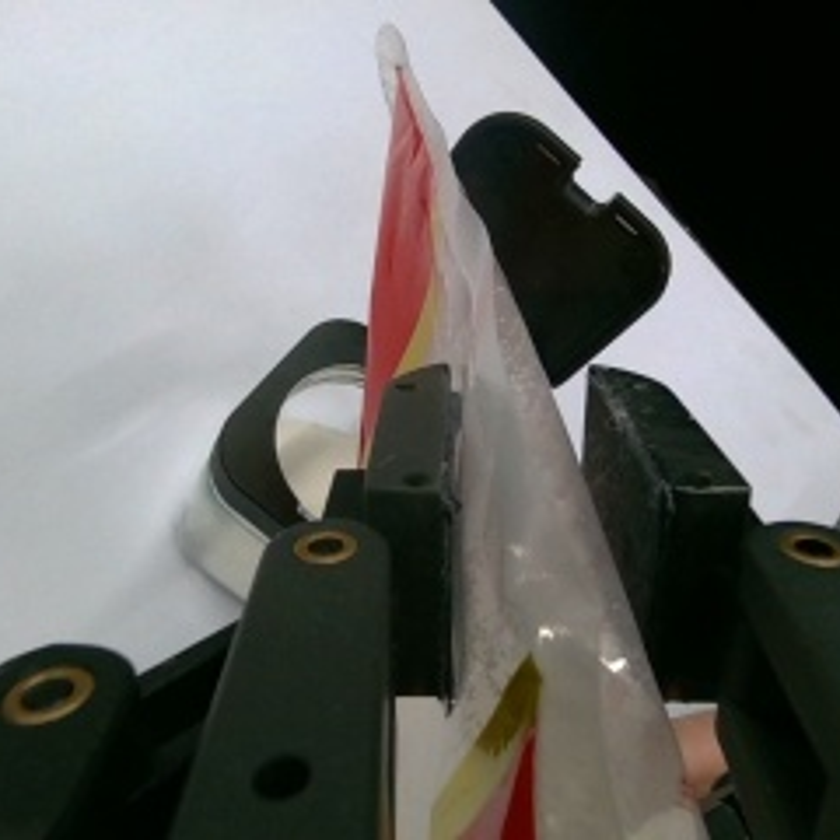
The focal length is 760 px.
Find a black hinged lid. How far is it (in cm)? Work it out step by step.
Pixel: (561, 246)
Edges: (521, 113), (618, 335)
Size in the image = sqrt((618 - 521)^2 + (335 - 113)^2) = 242 px
Real size: about 6.9 cm
Depth = focal length * real size / size in the image = 760 * 6.9 / 242 = 21.7 cm
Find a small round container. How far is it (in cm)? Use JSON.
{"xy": [281, 474], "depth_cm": 21.7}
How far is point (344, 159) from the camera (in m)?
0.386
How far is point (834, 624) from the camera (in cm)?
6.4
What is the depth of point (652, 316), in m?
0.444
